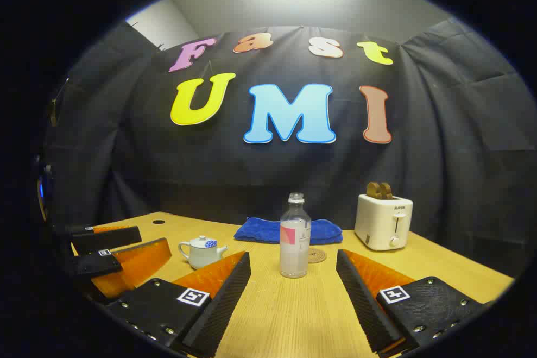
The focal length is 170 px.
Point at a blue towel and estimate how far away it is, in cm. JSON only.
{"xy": [260, 231], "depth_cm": 53.5}
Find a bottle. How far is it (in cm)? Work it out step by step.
Location: (294, 238)
Edge pixels: (279, 234), (309, 236)
Span in pixels = sqrt((309 - 279)^2 + (236 - 234)^2) = 30 px
True span ≈ 5.5 cm
Depth = focal length * true span / span in pixels = 170 * 5.5 / 30 = 31.2 cm
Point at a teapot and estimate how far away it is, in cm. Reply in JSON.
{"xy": [204, 254], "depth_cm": 28.0}
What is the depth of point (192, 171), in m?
0.630
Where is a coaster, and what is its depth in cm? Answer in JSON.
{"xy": [315, 254], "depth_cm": 42.3}
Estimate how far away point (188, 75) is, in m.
0.631
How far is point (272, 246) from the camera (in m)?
0.470
